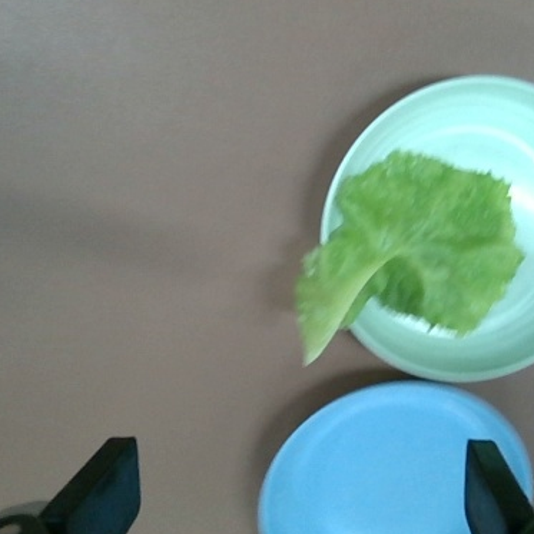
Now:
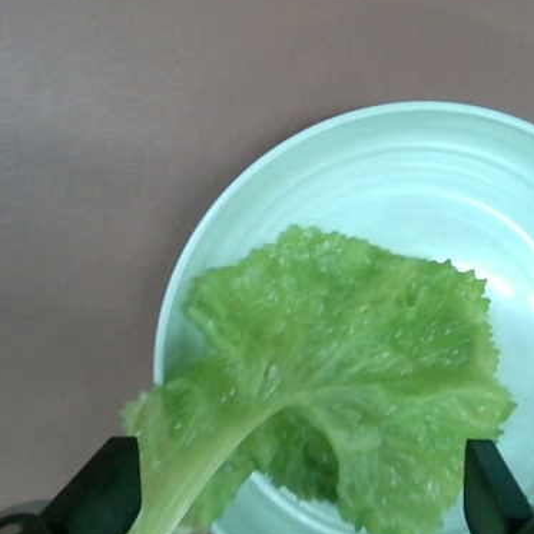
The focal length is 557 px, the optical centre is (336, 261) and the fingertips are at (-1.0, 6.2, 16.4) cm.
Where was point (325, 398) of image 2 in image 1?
[417, 251]
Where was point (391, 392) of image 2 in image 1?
[454, 250]
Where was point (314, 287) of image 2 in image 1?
[408, 187]
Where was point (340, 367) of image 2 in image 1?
[425, 234]
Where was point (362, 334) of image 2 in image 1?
[438, 215]
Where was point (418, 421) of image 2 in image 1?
[467, 266]
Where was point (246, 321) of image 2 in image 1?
[371, 207]
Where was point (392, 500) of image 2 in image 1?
[452, 310]
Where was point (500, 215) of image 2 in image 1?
[520, 144]
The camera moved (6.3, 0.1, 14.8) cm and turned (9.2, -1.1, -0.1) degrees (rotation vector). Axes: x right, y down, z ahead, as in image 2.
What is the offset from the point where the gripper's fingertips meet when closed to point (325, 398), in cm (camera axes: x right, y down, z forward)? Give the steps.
In image 1: (417, 251)
Lens distortion: small
Corrected for the turn = (417, 251) rotated by (-9.2, 1.1, 0.1) degrees = (429, 341)
Parallax in x = 429 - 325 = 104 px
Pixels from centre = 429 - 336 = 93 px
Depth = (focal length * move right - pixels from centre * move ahead) / parallax = (557 * 6.3 - 93 * 14.8) / 104 = (3509.1 - 1376.4) / 104 = 2132.7 / 104 = 20.5 cm
Right of the camera = (x - centre x) * depth / focal length = (325 - 336) * 20.5 / 557 = -0.4 cm
Down from the camera = (y - centre y) * depth / focal length = (398 - 261) * 20.5 / 557 = 5.0 cm
Offset = (right, down, depth) - fingertips = (-0.4, 5.0, 20.5) - (-1.0, 6.2, 16.4) = (0.6, -1.2, 4.1) cm
Between the fingers? no
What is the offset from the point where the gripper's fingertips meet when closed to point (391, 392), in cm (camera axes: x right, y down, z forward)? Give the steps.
In image 1: (454, 250)
Lens distortion: small
Corrected for the turn = (454, 250) rotated by (-9.2, 1.1, 0.1) degrees = (466, 340)
Parallax in x = 466 - 391 = 75 px
Pixels from centre = 466 - 336 = 130 px
Depth = (focal length * move right - pixels from centre * move ahead) / parallax = (557 * 6.3 - 130 * 14.8) / 75 = (3509.1 - 1924) / 75 = 1585.1 / 75 = 21.1 cm
Right of the camera = (x - centre x) * depth / focal length = (391 - 336) * 21.1 / 557 = 2.1 cm
Down from the camera = (y - centre y) * depth / focal length = (392 - 261) * 21.1 / 557 = 5.0 cm
Offset = (right, down, depth) - fingertips = (2.1, 5.0, 21.1) - (-1.0, 6.2, 16.4) = (3.1, -1.2, 4.7) cm
Between the fingers? no
